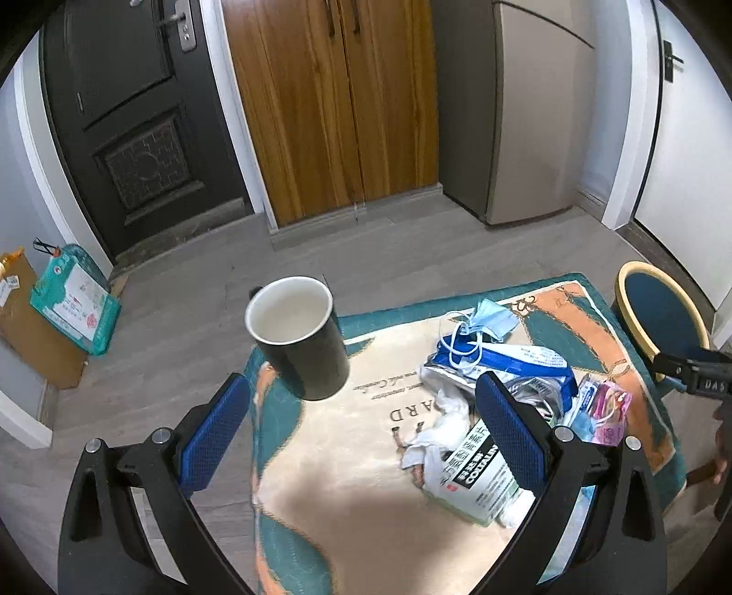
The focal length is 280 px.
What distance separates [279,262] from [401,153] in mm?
533

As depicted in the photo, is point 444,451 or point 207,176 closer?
point 444,451

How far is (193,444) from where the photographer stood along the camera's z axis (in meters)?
0.063

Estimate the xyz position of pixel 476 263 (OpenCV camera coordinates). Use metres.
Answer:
(0.331, -0.106, 0.769)

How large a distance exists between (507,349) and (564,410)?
9.2 centimetres

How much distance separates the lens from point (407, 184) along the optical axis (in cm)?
91.7

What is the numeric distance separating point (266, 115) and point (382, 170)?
410mm

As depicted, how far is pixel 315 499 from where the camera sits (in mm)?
220

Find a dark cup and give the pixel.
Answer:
[300,336]

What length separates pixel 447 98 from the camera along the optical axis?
73.6 cm

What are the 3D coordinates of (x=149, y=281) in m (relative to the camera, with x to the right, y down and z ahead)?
(-0.879, -0.079, 0.921)

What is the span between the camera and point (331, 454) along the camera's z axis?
25.3cm

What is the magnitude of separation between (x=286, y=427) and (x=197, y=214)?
1.282m

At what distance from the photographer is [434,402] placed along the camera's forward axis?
283 millimetres

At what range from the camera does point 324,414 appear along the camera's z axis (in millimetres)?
286

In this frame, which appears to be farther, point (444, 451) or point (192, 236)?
point (192, 236)

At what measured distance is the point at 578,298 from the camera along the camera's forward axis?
13.41 inches

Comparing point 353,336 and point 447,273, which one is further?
point 447,273
